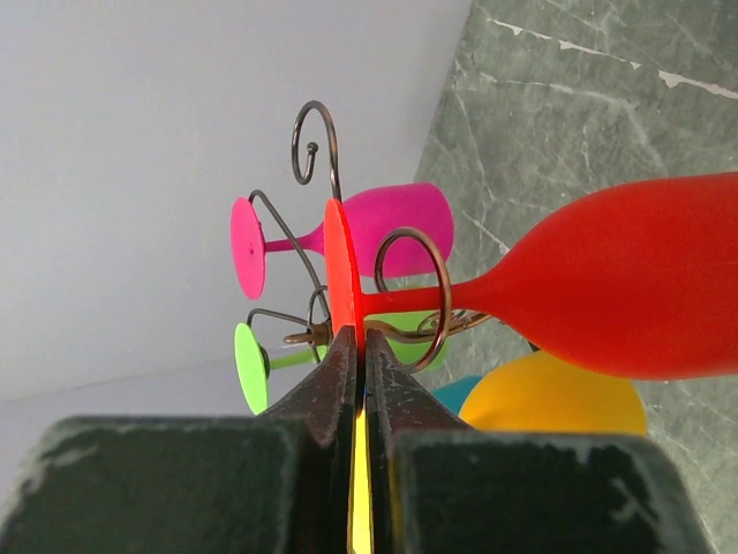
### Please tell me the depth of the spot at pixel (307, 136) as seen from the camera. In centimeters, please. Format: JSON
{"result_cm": 57}

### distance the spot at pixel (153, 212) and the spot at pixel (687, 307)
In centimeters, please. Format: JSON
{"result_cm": 53}

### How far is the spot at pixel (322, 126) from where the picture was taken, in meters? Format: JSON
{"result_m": 0.57}

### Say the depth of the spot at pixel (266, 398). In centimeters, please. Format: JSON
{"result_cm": 33}

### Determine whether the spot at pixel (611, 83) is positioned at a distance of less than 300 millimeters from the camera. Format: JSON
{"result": false}

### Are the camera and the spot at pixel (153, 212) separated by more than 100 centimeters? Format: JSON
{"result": false}

